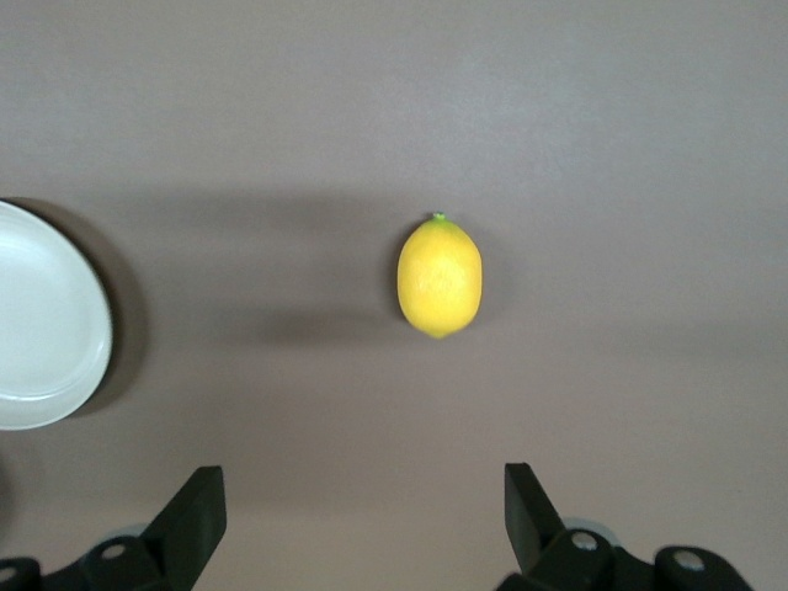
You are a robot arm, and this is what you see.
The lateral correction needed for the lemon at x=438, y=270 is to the right.
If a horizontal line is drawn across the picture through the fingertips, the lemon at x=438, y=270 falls above it.
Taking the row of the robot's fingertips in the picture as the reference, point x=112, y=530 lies below it.
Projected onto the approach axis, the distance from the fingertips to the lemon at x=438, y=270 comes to 17.6 centimetres.
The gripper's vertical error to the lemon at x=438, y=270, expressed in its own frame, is 5.9 centimetres up.
